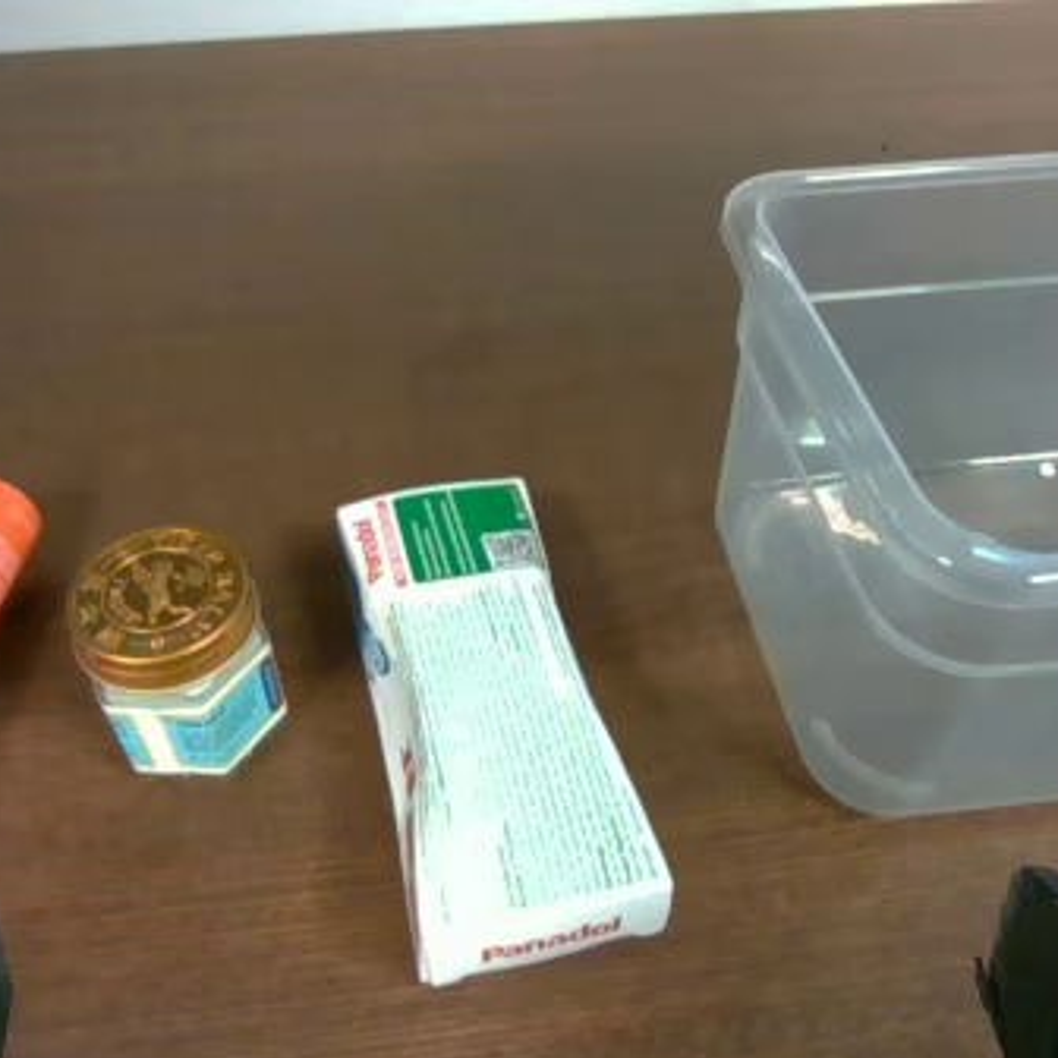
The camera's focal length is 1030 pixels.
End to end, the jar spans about 58 mm.
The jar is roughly 38 mm across.
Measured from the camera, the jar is 215 mm away.
